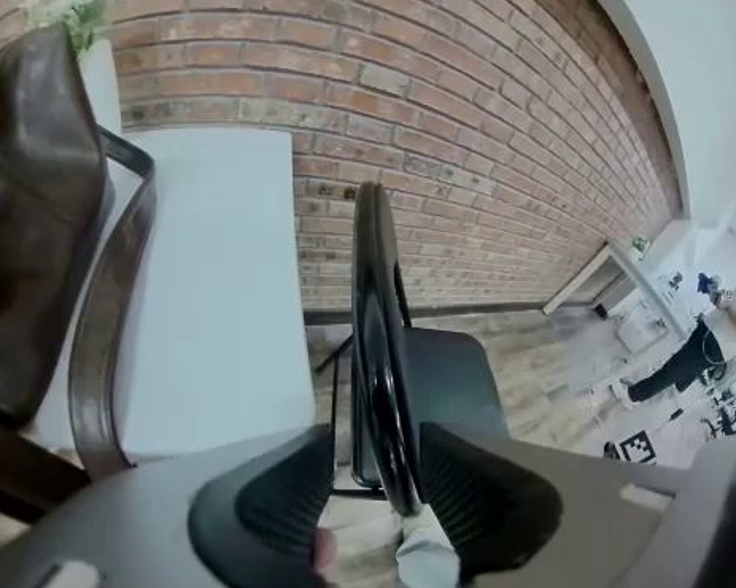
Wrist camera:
1. Say the depth of the spot at pixel (590,313).
1.99 m.
2. Estimate how far the spot at pixel (514,337) lies from the spot at pixel (307,207) in the physical scene.
1.40 m.
3. From the viewpoint of this shot, is the spot at pixel (530,199) under 2 m away? Answer yes or no.
Yes.
4. So how far away from us is the spot at pixel (544,372) in this picture?
1.23 m.
5. I need the depth offset of the spot at pixel (307,207) relative to the spot at pixel (290,215), please.
0.39 m.
6. Please verify whether the lens is less than 2.4 m from the spot at pixel (514,337). Answer yes or no.
Yes.
